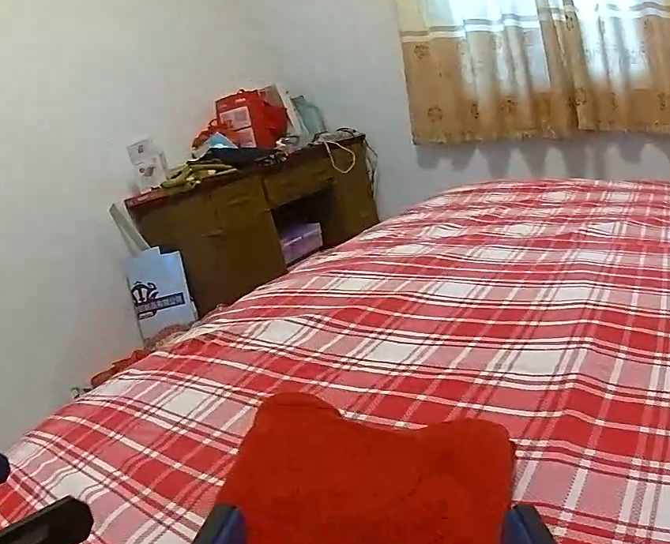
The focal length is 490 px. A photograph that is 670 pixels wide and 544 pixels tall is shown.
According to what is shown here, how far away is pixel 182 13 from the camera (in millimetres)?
2290

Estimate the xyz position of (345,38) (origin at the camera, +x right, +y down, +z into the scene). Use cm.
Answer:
(3.6, -131.6, 248.3)

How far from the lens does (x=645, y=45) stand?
62.65 inches

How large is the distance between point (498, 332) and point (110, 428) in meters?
0.453

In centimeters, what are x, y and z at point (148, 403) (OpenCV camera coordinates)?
(-22.2, 14.6, 52.7)

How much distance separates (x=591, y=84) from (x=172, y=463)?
212.7cm

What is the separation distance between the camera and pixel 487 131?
2.168m

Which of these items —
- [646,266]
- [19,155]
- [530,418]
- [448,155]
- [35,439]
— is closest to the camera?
[530,418]

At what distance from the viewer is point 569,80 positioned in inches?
72.18

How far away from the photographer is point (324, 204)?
97.52 inches

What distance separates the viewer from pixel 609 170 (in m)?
1.921

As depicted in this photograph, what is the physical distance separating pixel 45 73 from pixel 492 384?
7.276ft

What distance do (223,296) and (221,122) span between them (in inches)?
40.18

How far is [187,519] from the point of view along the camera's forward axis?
0.333m

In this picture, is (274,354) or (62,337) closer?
(274,354)

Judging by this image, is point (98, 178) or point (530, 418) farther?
point (98, 178)

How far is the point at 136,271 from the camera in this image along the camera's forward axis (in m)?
2.093

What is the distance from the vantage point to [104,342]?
6.585 feet

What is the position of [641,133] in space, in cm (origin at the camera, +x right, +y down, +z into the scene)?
(129.7, -69.2, 177.4)

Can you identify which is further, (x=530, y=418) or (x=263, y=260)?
(x=263, y=260)

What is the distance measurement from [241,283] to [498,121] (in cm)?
137.1

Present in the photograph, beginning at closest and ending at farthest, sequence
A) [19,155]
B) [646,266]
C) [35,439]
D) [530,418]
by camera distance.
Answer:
1. [530,418]
2. [35,439]
3. [646,266]
4. [19,155]

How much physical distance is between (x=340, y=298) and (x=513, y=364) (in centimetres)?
30.9
